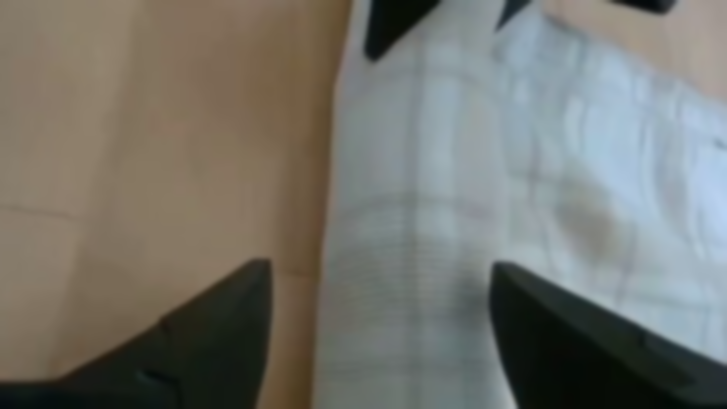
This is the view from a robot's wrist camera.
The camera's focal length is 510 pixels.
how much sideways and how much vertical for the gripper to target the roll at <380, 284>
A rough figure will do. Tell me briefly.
Approximately 0cm left and 1cm down.
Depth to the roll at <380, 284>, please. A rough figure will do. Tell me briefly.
Roughly 13cm from the viewpoint.
